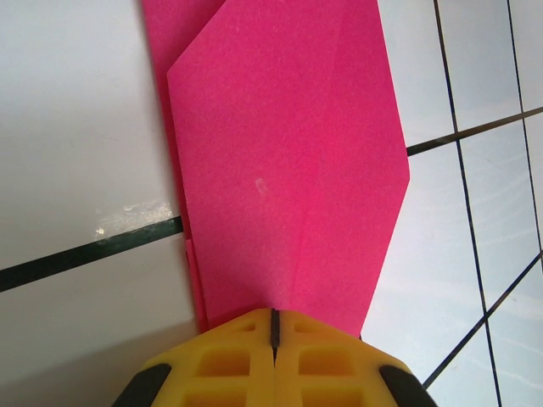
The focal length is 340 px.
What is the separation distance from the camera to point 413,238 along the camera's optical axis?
143mm

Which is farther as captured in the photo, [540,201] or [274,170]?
[540,201]

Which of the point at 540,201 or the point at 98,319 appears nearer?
the point at 98,319

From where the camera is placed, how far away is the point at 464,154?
0.174m

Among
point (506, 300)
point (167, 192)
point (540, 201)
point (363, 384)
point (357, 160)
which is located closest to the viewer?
point (363, 384)

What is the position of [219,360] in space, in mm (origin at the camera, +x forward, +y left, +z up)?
(72, 11, -33)

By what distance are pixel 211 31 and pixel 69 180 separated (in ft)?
0.163

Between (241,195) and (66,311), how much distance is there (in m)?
0.047

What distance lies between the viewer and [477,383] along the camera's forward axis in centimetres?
17.4

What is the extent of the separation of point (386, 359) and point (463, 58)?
0.574 feet

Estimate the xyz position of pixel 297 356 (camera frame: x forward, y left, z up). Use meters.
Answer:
(0.068, -0.006, -0.031)

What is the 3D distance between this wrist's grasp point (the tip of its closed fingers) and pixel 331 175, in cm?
5.0

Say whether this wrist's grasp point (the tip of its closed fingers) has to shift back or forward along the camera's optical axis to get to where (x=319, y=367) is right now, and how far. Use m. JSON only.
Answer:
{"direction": "back", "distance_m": 0.022}

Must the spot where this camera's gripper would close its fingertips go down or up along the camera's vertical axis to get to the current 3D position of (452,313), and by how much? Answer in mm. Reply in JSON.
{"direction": "down", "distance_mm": 18}

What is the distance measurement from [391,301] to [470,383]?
8.4 cm

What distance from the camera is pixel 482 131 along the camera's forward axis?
18.8 centimetres

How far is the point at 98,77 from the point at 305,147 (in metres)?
0.057

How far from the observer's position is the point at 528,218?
0.227m

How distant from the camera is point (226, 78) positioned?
8.6cm

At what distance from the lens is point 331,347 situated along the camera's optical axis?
0.071m

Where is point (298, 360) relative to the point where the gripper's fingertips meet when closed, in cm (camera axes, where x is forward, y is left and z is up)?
(-2.6, -0.4, 0.3)

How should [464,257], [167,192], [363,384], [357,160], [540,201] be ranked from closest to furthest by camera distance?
[363,384]
[167,192]
[357,160]
[464,257]
[540,201]

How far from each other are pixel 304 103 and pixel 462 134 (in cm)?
11.7

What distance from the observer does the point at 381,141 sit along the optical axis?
0.410 feet

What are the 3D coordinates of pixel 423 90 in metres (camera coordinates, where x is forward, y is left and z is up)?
(0.152, -0.070, 0.053)

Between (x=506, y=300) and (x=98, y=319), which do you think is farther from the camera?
(x=506, y=300)

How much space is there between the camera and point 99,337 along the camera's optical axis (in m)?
0.072
